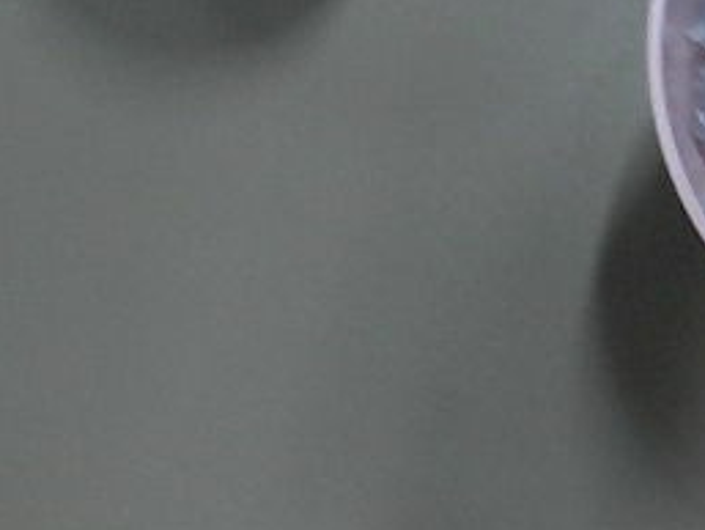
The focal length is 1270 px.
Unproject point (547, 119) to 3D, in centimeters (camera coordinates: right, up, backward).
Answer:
(6.7, 5.0, -43.9)

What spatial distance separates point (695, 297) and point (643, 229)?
0.029 m

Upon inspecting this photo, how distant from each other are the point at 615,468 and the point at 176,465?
5.92 inches

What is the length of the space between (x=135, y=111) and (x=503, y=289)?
0.149 m

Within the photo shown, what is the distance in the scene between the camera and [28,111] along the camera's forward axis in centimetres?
48.4

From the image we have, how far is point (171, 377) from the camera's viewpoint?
1.479 ft

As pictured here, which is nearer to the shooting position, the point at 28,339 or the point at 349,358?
the point at 349,358

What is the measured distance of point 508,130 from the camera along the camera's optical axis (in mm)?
441

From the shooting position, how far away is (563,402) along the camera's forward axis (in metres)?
0.417

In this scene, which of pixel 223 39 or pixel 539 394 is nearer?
pixel 539 394

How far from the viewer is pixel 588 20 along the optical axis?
44.3 centimetres

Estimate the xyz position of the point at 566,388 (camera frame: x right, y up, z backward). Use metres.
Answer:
(0.071, -0.041, -0.418)

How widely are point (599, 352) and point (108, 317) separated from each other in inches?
6.79

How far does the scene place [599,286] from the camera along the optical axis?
0.423 metres

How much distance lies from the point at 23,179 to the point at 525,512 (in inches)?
8.51

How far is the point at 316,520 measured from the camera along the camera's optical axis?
0.429m

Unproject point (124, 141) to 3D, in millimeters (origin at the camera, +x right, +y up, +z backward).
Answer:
(-80, 43, -473)

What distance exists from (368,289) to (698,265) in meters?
0.113

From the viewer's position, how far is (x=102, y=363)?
1.502ft

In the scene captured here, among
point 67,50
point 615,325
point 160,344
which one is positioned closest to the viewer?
point 615,325

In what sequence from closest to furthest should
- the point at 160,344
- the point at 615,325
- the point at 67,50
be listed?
the point at 615,325 → the point at 160,344 → the point at 67,50

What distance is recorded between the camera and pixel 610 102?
1.427 ft

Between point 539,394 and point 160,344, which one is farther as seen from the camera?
point 160,344
